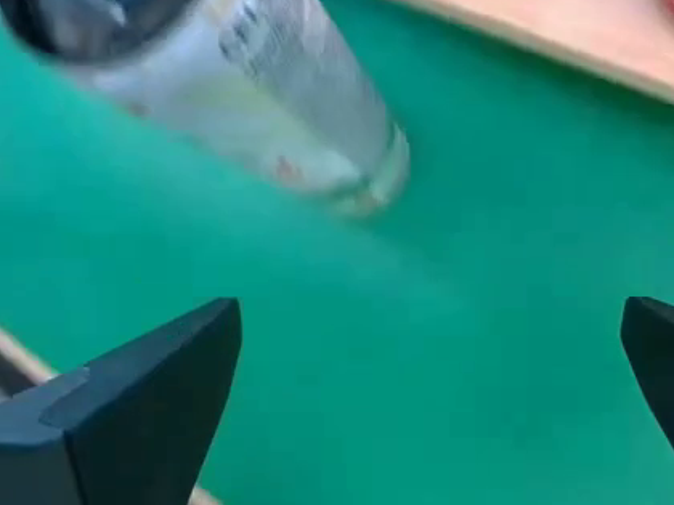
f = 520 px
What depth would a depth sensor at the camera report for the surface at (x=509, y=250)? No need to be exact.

227 millimeters

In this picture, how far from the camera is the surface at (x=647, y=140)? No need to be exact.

210 millimeters

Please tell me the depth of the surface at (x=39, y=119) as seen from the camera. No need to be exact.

347 millimeters

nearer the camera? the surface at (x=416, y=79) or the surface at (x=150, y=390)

the surface at (x=150, y=390)

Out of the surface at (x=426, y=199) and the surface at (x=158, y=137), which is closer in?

the surface at (x=426, y=199)

